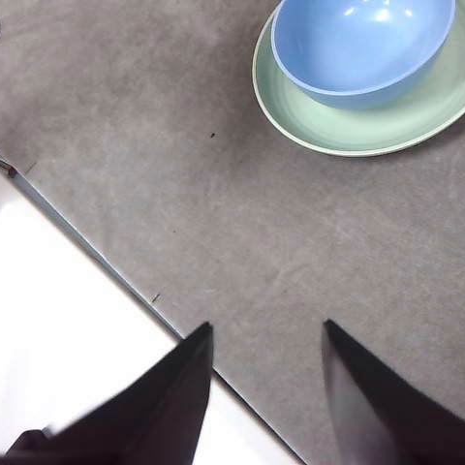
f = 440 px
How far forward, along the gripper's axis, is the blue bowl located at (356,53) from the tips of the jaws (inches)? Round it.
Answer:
12 inches
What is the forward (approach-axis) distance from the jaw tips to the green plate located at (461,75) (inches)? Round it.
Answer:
10 inches
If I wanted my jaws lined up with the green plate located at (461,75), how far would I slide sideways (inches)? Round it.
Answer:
Right: 6 inches
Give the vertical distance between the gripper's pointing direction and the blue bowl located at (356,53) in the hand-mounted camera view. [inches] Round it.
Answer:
Up: 3 inches
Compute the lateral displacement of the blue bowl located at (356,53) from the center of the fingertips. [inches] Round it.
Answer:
Right: 3 inches
